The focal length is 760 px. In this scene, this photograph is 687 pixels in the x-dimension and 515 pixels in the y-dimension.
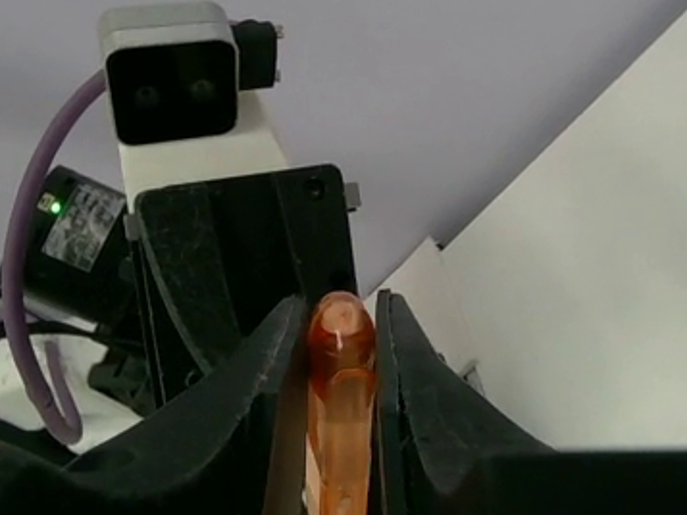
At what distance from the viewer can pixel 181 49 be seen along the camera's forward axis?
23.7 centimetres

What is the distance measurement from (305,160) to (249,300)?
496mm

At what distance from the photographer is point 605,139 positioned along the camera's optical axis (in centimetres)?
61.8

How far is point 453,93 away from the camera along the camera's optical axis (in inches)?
26.83

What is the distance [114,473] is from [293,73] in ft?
2.021

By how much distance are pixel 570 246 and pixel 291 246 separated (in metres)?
0.400

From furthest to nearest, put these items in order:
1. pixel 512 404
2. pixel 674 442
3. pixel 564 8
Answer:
pixel 564 8 → pixel 512 404 → pixel 674 442

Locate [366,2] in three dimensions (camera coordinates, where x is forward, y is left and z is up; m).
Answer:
(0.625, -0.019, 0.213)

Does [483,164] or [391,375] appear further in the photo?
[483,164]

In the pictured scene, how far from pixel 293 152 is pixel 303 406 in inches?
23.43

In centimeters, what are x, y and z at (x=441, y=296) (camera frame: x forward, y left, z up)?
(69.4, -9.0, -3.5)

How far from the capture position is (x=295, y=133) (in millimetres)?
694

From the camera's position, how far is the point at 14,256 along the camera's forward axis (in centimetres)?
29.0

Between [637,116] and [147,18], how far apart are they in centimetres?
47.0

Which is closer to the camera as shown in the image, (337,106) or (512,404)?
(512,404)

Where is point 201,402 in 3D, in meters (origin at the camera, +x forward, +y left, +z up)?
(0.094, 0.017, -0.018)

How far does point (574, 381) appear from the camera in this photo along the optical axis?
0.520m

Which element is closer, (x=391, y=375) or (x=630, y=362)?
(x=391, y=375)

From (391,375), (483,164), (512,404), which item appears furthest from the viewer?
(483,164)

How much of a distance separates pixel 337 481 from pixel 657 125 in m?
0.508

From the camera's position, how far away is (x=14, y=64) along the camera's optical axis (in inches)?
24.67

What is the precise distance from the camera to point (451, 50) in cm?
65.7

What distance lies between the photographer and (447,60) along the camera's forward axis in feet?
2.170
